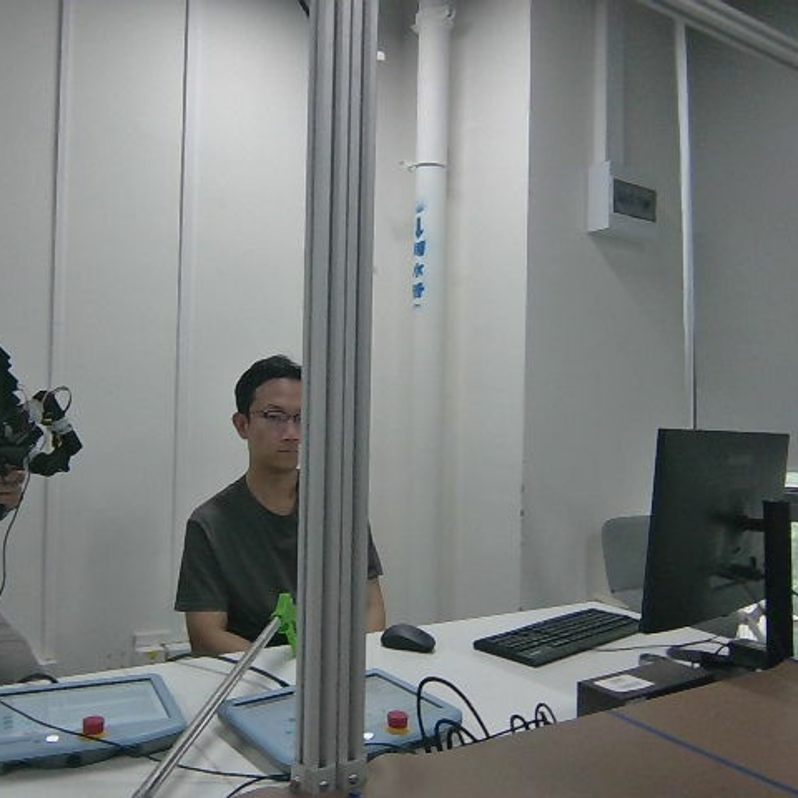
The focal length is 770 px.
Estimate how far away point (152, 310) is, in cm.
259.7
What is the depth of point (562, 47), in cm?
268.1
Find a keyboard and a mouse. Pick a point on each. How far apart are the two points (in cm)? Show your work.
Keyboard: pixel (546, 640), depth ≈ 151.0 cm
Mouse: pixel (401, 635), depth ≈ 148.6 cm
Difference in the image plane ≈ 28.6 cm
Depth difference = 151.0 − 148.6 = 2.4 cm
Distance = √(difference in the image plane² + depth difference²) = √(28.6² + 2.4²) = 28.7 cm
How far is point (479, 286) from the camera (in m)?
2.730
